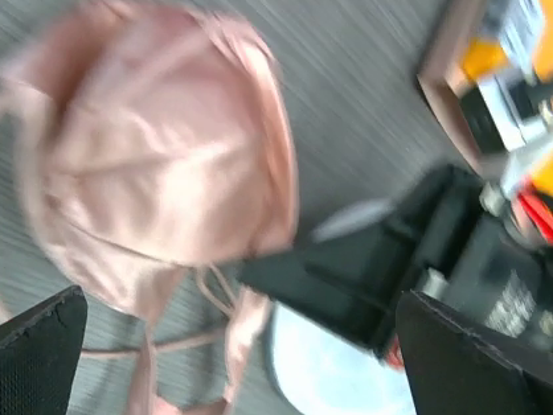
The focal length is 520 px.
> Along the approach axis only, how far from the fingertips to the bra at 164,165?
(A) 8.7cm
(B) 3.6cm
(C) 5.6cm
(A) 8.7cm
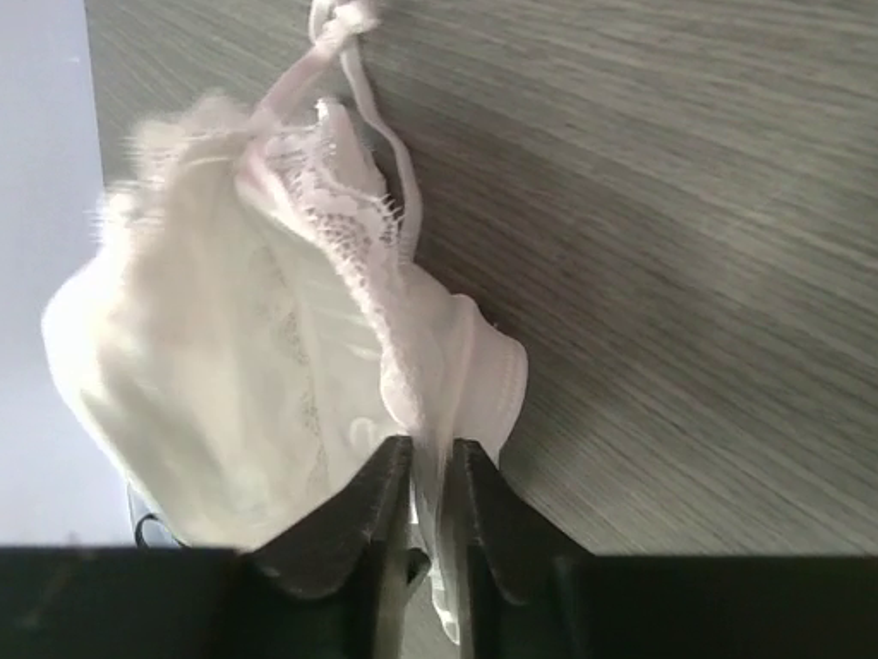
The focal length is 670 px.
> Along the approach axis only, how far from the fingertips to the white lacy bra at 268,350?
(A) 7.8cm
(B) 2.3cm
(C) 4.3cm
(C) 4.3cm
